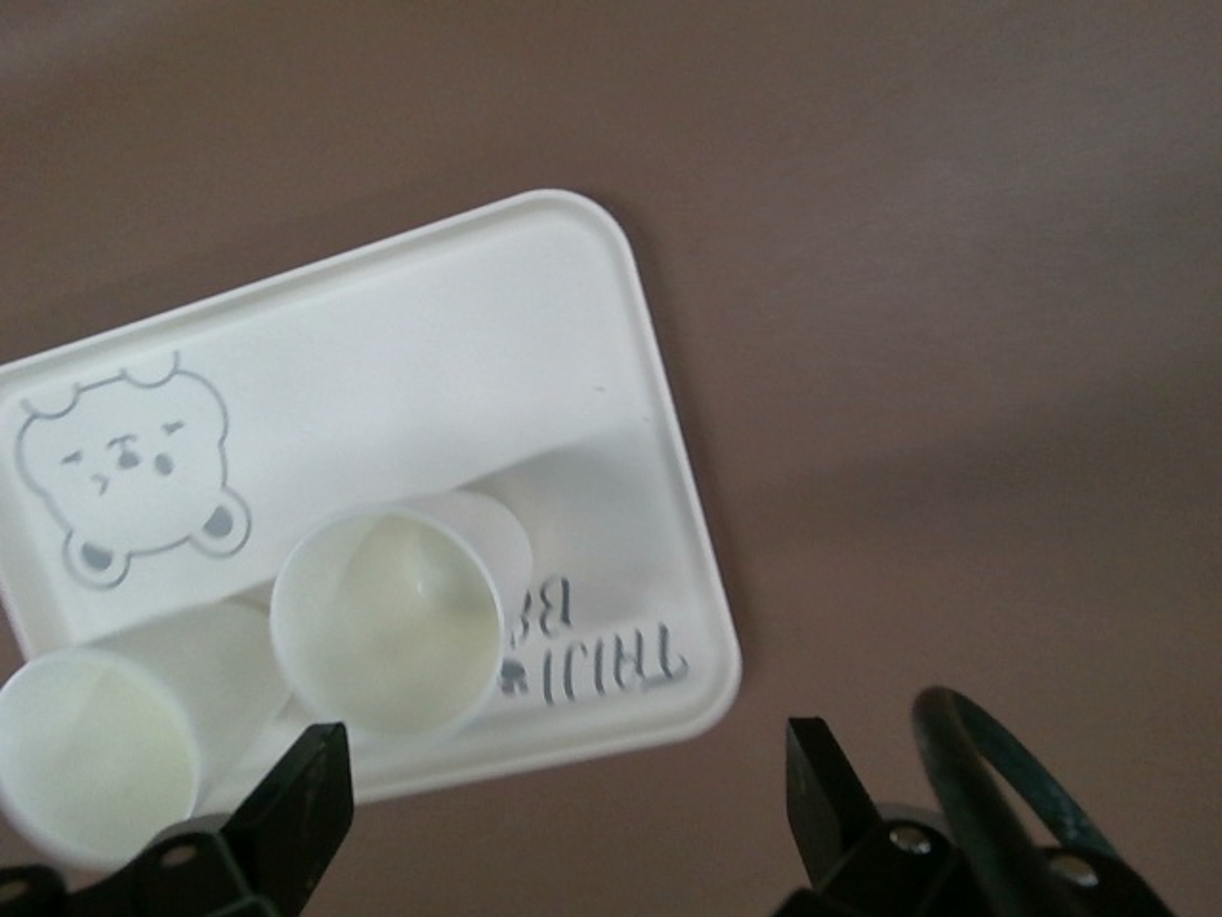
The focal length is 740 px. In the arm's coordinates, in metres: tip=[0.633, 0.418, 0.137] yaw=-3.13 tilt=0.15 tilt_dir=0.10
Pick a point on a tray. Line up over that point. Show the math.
Tray: pixel (472, 352)
Going straight down, the gripper lands at: (634, 565)
Offset right in the image ≈ -0.064 m
Offset up in the image ≈ 0.087 m
Image right, in the arm's axes = (cos(yaw), sin(yaw)) = (cos(-3.13), sin(-3.13)) = (-1.000, -0.012)
Image up, in the arm's axes = (-sin(yaw), cos(yaw)) = (0.012, -1.000)
Move = offset right × image right + offset up × image up = -0.064 × (-1.000, -0.012) + 0.087 × (0.012, -1.000) = (0.065, -0.086) m
Goal = tip + move = (0.633, 0.418) + (0.065, -0.086) = (0.698, 0.332) m
Distance to move = √(0.065² + (-0.086)²) = 0.108 m
Lined up already (within 0.02 m)? 0.108 ≥ 0.02, so no
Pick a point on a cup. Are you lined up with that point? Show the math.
Cup: pixel (125, 725)
Going straight down, the gripper lands at: (634, 565)
Offset right in the image ≈ -0.183 m
Offset up in the image ≈ -0.048 m
Image right, in the arm's axes = (cos(yaw), sin(yaw)) = (cos(-3.13), sin(-3.13)) = (-1.000, -0.012)
Image up, in the arm's axes = (-sin(yaw), cos(yaw)) = (0.012, -1.000)
Move = offset right × image right + offset up × image up = -0.183 × (-1.000, -0.012) + (-0.048) × (0.012, -1.000) = (0.182, 0.050) m
Goal = tip + move = (0.633, 0.418) + (0.182, 0.050) = (0.815, 0.468) m
Distance to move = √(0.182² + 0.050²) = 0.189 m
Lined up (within 0.02 m)? 0.189 ≥ 0.02, so no
